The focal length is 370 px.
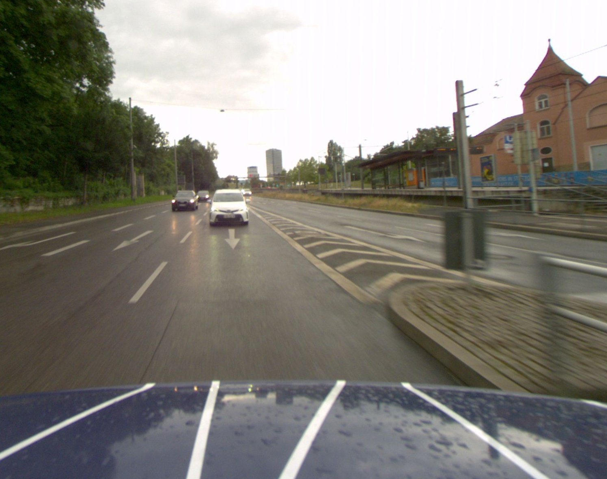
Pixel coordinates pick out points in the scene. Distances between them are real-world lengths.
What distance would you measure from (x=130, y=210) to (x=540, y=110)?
5664 cm

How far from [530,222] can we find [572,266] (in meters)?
7.61

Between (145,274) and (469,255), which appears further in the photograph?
(145,274)

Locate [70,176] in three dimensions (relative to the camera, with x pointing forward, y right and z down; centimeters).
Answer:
(3188, -2291, -595)

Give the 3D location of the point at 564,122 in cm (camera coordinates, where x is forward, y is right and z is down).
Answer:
(5509, 3187, -1542)

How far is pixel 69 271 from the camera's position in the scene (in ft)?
24.0

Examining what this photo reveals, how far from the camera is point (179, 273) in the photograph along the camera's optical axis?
745 centimetres

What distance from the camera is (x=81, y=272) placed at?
734 cm

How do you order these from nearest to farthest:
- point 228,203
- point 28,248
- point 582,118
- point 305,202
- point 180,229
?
point 28,248 < point 180,229 < point 228,203 < point 305,202 < point 582,118

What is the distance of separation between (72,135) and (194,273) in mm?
24298

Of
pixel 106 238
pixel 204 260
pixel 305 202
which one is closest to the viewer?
pixel 204 260

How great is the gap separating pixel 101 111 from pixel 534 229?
1088 inches

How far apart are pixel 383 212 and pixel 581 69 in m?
50.5

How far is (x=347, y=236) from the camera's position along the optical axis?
43.3 ft

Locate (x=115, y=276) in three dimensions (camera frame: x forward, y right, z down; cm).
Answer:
(701, -386, 79)

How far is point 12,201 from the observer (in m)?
17.6

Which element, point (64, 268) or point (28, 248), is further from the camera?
point (28, 248)

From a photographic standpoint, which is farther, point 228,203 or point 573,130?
point 573,130

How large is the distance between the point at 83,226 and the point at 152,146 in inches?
1916

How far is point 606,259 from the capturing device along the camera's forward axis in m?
9.95

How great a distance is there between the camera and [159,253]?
9496 millimetres

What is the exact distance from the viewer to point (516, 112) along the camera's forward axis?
70.9 metres

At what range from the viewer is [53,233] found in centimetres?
1365
